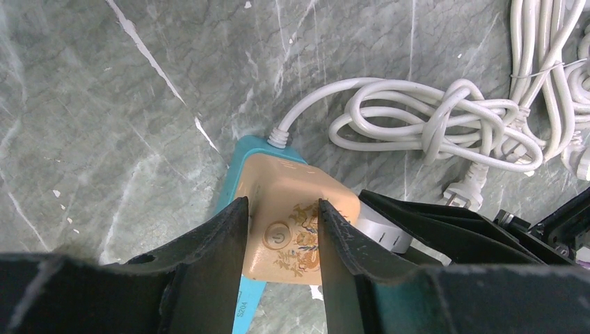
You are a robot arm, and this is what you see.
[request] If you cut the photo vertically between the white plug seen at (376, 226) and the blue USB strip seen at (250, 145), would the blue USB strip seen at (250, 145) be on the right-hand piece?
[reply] No
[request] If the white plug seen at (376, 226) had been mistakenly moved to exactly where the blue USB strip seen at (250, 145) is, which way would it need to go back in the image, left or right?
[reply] Right
